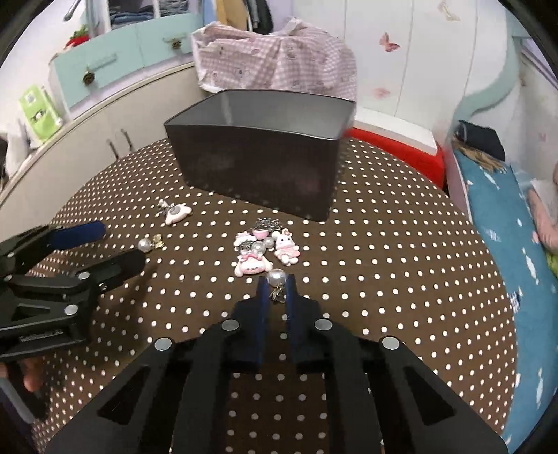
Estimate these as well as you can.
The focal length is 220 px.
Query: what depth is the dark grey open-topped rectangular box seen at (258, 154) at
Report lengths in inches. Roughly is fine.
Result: ~5 in
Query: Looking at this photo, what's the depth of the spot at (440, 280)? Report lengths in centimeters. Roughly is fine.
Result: ~12 cm
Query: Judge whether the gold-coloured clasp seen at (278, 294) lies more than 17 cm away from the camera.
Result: No
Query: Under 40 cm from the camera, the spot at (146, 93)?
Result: No
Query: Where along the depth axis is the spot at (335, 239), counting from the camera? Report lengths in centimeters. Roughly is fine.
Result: ~15 cm
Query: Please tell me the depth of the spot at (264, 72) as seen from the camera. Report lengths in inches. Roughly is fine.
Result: ~24 in
